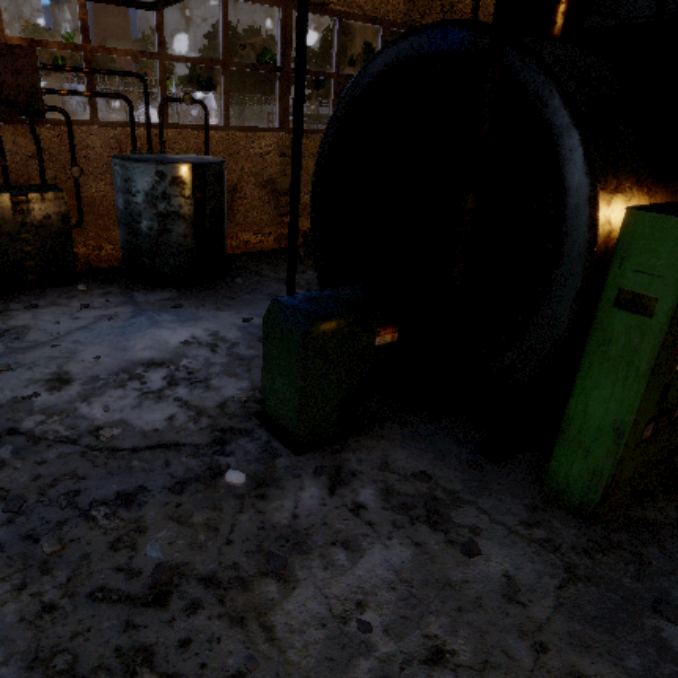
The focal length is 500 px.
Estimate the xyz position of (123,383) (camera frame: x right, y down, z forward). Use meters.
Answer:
(-2.53, 0.51, 5.66)

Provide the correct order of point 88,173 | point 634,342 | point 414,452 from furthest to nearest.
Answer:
point 88,173 → point 414,452 → point 634,342

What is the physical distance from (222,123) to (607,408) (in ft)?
30.3

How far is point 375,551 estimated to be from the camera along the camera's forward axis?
12.3 ft

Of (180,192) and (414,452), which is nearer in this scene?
(414,452)

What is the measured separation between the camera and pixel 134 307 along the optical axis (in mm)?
7868

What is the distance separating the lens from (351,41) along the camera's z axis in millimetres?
30770

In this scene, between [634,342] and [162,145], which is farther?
[162,145]

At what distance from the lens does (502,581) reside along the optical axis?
3.64 m

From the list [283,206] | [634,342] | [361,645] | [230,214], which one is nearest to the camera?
[361,645]

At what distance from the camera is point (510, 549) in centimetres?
392

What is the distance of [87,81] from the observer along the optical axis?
8.52m

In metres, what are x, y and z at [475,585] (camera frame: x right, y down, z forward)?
(0.93, 1.71, 3.57)

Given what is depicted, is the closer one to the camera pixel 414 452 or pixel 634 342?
pixel 634 342

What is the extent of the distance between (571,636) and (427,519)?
1.19 metres

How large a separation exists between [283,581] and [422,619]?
93cm

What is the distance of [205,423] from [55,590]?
6.94ft

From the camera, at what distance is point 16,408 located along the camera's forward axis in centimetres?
499

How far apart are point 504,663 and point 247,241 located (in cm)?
999

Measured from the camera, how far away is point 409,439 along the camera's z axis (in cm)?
515

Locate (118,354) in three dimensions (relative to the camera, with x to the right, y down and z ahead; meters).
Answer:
(-2.88, 0.21, 6.31)

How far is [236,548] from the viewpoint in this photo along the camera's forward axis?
364 cm

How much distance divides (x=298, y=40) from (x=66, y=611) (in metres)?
5.42
